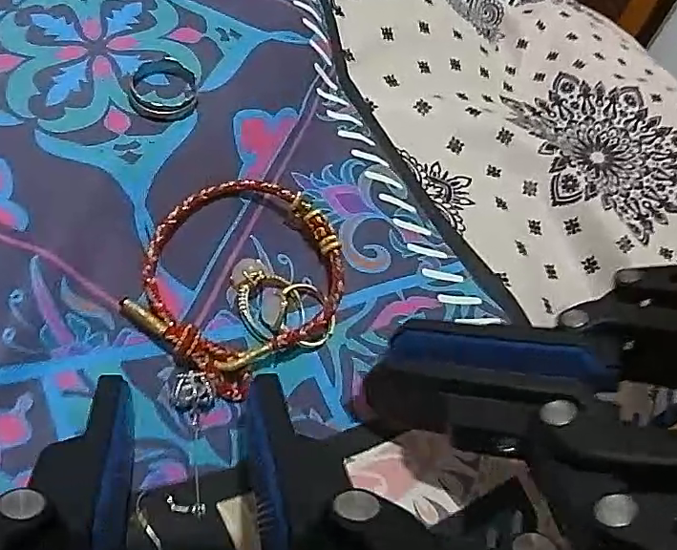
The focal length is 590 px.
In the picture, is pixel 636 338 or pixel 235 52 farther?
pixel 235 52

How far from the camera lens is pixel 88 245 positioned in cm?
14.0

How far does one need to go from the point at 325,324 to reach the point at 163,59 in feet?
0.326

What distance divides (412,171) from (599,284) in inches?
3.40

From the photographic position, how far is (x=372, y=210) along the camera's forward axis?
0.637 feet

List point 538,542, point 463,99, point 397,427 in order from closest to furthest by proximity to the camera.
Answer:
point 538,542
point 397,427
point 463,99

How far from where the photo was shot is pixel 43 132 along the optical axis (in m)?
0.150

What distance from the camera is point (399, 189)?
0.675ft

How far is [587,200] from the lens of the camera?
220mm

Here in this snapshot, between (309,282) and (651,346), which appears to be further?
(309,282)

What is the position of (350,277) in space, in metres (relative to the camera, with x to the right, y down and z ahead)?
(0.004, 0.001, 0.175)

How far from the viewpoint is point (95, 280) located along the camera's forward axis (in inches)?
5.37

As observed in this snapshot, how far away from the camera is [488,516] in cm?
14.6

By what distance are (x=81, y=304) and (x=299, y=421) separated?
0.203ft

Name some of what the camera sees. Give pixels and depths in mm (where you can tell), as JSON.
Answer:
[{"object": "bedspread", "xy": [572, 129], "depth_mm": 264}, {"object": "dark ring", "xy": [163, 88]}, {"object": "small silver earring", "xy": [190, 391], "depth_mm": 134}]

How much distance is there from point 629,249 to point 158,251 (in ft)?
0.571

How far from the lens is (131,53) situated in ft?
0.565

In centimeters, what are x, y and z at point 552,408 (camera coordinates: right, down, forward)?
(4.5, 2.7, 11.3)
